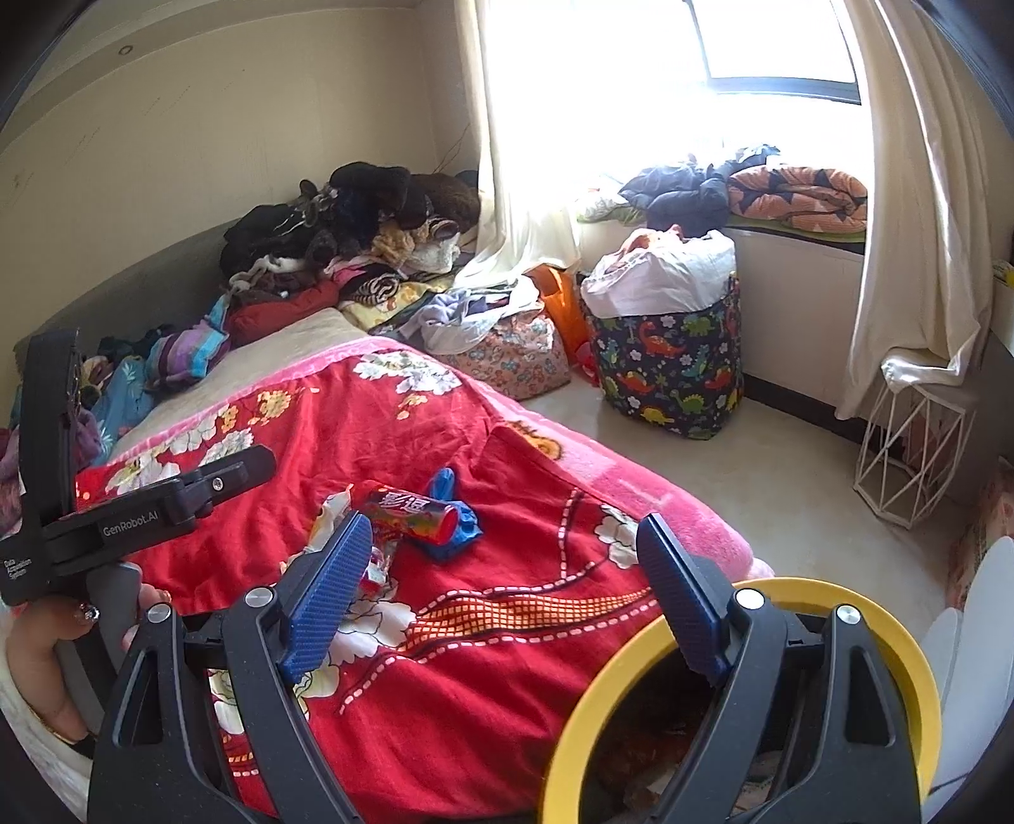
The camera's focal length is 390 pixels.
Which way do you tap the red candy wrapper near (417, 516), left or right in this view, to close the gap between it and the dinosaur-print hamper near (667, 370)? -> Right.
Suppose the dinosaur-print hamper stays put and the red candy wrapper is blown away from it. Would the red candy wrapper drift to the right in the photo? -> No.
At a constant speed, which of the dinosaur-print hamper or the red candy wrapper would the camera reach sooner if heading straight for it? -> The red candy wrapper.
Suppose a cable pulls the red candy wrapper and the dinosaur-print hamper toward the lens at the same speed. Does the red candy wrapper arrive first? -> Yes.
